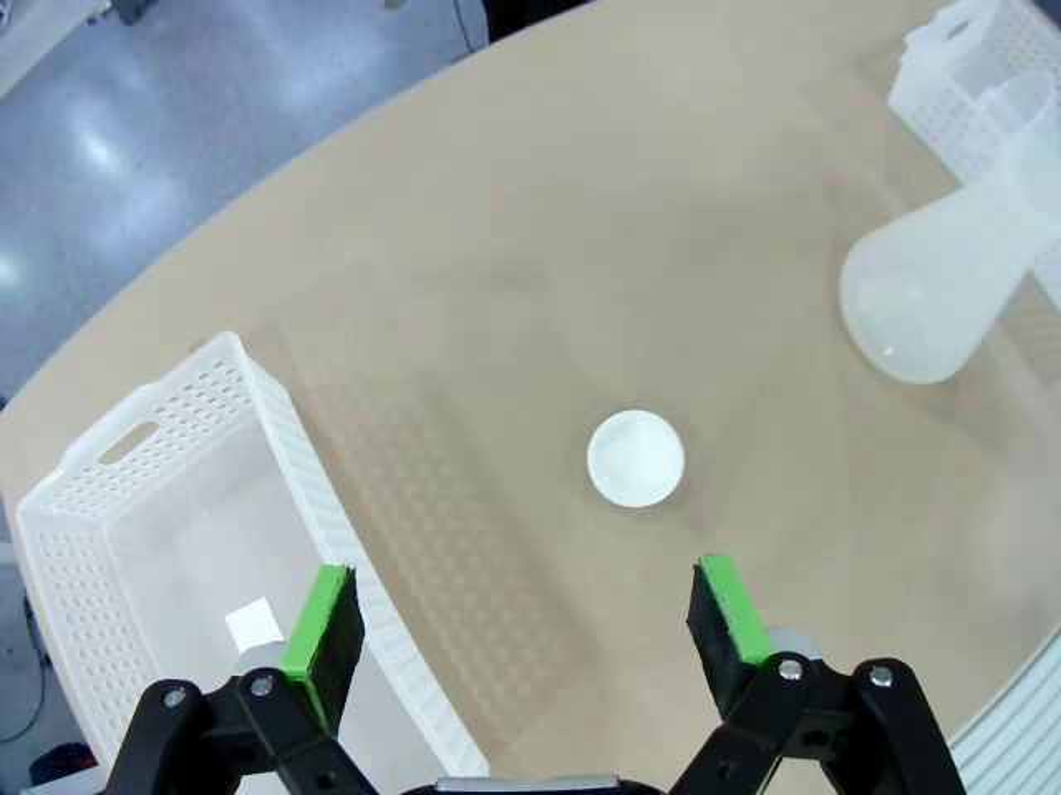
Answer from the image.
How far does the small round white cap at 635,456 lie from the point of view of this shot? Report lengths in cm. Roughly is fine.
32

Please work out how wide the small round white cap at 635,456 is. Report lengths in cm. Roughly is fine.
5

